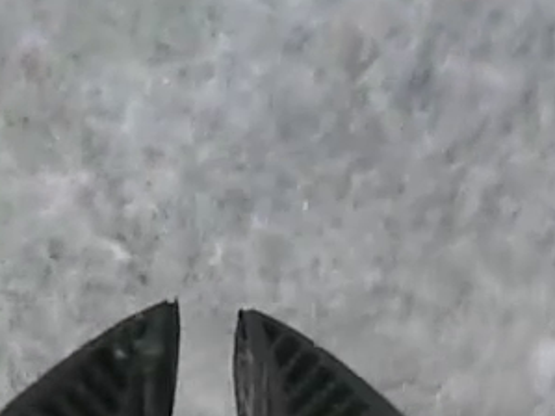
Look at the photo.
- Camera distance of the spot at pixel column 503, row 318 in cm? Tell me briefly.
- That's 18.0 centimeters.
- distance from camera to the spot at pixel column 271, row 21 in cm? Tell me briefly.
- Looks like 15.8 centimeters.
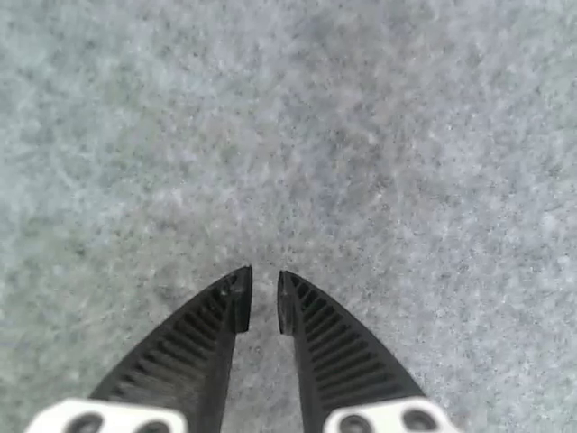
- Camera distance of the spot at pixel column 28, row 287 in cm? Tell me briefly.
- That's 11.7 centimeters.
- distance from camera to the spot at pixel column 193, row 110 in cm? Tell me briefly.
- Looks like 13.0 centimeters.
